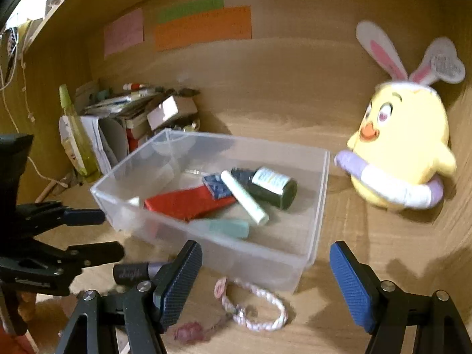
Q1. From the viewpoint of someone looking back toward the camera, is the dark bottle @ (x=265, y=184) left of the plush chick?
[1] no
[2] yes
A1. 1

Q2. If the arm swaps the places of the dark bottle @ (x=265, y=184) and the plush chick, which way does the dark bottle @ (x=265, y=184) travel in the image, left or right?
[1] left
[2] right
A2. 2

